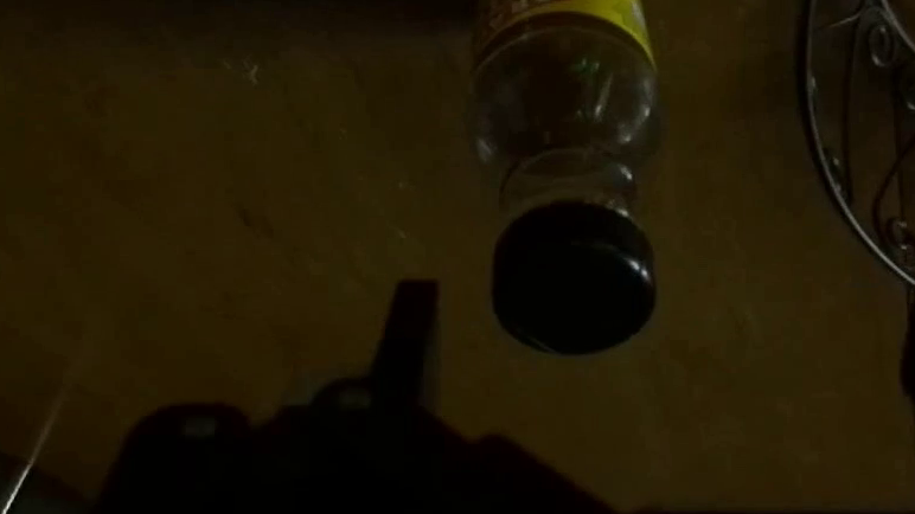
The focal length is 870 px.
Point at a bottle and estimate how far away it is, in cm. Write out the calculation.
Pixel: (564, 72)
Edge pixels: (471, 123), (658, 123)
Size in the image = 658 - 471 = 187 px
True size ≈ 5.5 cm
Distance from the camera = focal length · true size / size in the image = 870 · 5.5 / 187 = 25.6 cm
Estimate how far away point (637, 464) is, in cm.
57.1
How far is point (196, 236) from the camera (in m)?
0.464
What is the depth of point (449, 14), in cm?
37.6
